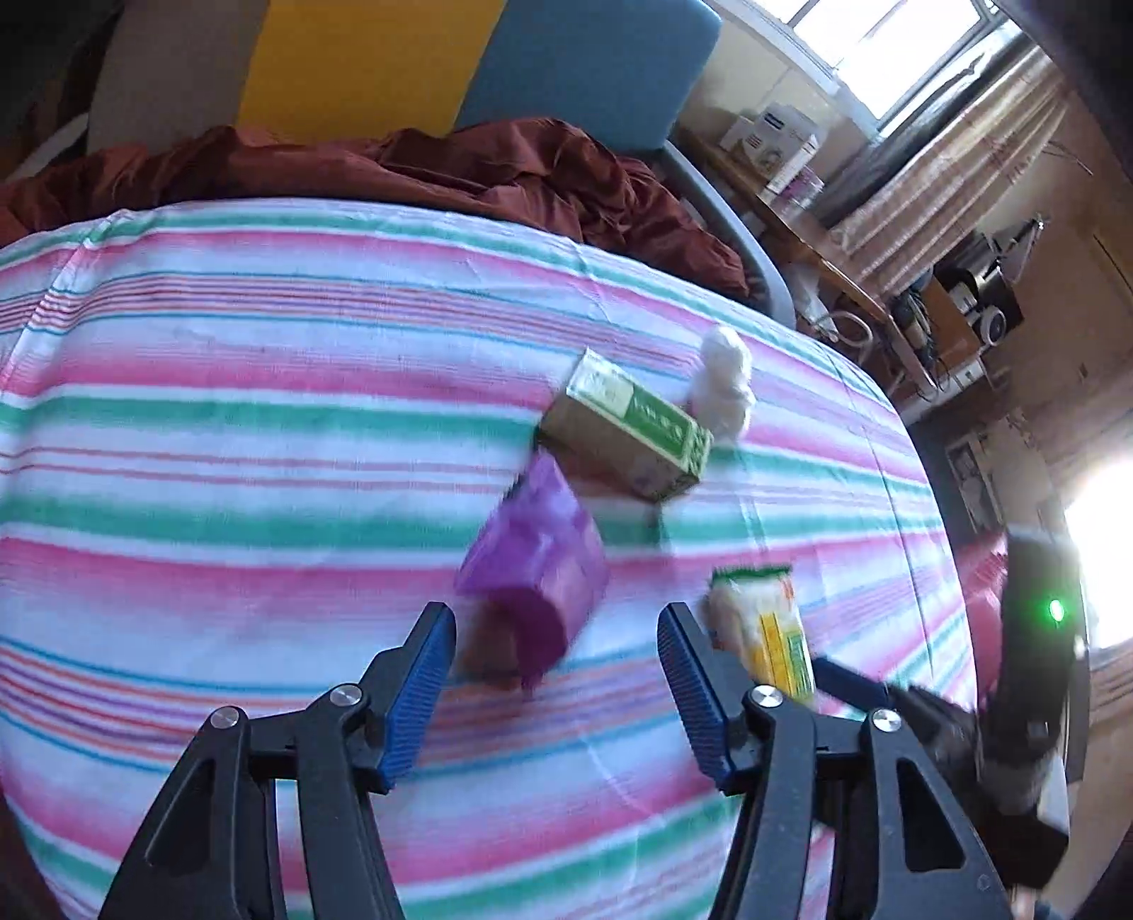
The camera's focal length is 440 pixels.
Say whether the box at [603, 417] appears up or down from the purple snack packet in the image.
Up.

Is the box at [603, 417] narrow enough for fingers limited to a 3.7 inches opening?
Yep.

